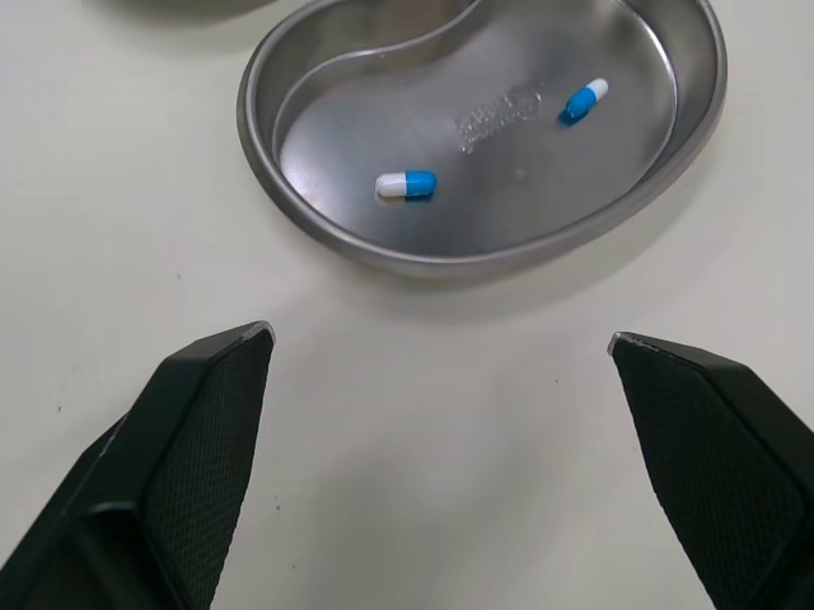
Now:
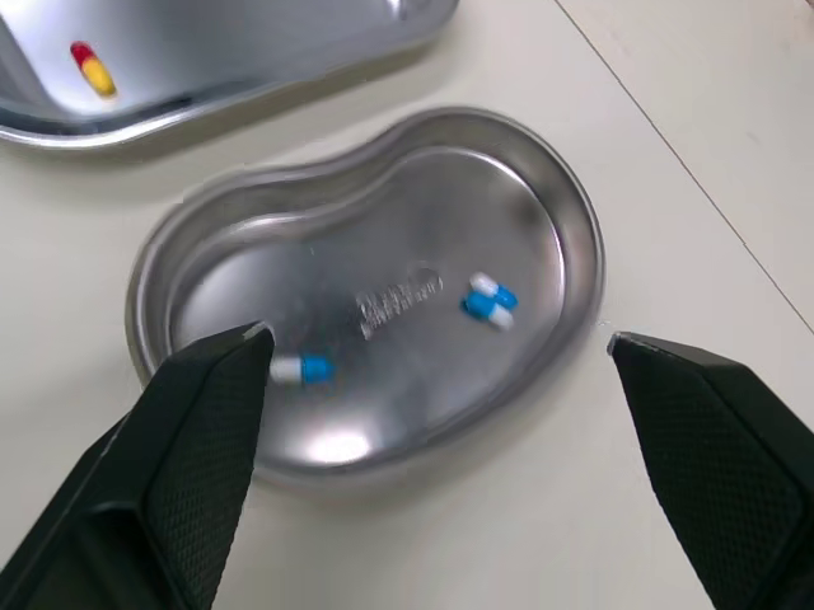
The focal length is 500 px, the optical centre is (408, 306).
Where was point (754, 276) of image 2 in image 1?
out of view
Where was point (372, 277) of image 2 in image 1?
[466, 100]
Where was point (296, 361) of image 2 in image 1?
[401, 175]
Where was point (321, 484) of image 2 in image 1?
[436, 261]
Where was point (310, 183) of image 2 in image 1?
[397, 3]
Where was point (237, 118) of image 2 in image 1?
out of view
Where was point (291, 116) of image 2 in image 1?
out of view
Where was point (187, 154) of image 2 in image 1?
[279, 6]
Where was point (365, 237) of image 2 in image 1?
[455, 64]
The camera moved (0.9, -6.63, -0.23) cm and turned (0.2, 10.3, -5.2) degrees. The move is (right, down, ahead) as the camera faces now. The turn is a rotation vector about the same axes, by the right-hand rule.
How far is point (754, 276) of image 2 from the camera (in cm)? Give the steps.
In image 1: out of view, so can't triangulate
Depth by eye ≈ 24.6 cm
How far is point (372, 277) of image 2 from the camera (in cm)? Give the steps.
In image 1: (466, 100)
Lens distortion: small
Without the rotation = (466, 100) rotated by (-0.2, -10.3, 5.2) degrees = (394, 106)
Parallax in y = 106 - 277 = -171 px
Pixels from centre = 106 - 306 = -200 px
Depth = (focal length · move down - pixels from centre · move ahead) / parallax = (500 · (-6.63) - (-200) · (-0.23)) / (-171) = (-3315 - 46) / (-171) = -3361 / (-171) = 19.7 cm
